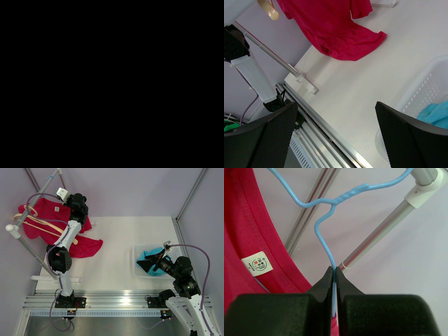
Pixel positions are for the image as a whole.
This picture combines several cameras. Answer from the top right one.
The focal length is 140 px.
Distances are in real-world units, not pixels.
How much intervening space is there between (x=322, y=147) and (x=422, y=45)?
486 millimetres

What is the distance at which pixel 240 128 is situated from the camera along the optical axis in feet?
0.259

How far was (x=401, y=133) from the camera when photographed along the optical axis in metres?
0.089

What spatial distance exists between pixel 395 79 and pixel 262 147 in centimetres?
44.2

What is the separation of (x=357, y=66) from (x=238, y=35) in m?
0.410

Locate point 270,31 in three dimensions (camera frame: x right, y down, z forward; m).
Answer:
(-0.359, -0.290, 0.735)

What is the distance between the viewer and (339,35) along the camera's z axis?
671 mm

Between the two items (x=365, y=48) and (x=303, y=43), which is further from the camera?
(x=303, y=43)

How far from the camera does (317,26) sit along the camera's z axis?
2.143 feet

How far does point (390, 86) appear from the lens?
44.7 centimetres

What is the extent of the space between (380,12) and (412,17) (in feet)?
0.567

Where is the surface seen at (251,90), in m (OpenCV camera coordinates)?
(-0.496, 0.031, 0.783)

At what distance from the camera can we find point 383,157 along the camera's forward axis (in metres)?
0.263

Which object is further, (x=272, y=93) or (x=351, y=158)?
(x=272, y=93)

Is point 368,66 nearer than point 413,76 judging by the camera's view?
No

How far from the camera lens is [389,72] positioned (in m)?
0.473

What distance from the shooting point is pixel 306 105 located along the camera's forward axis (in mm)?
625
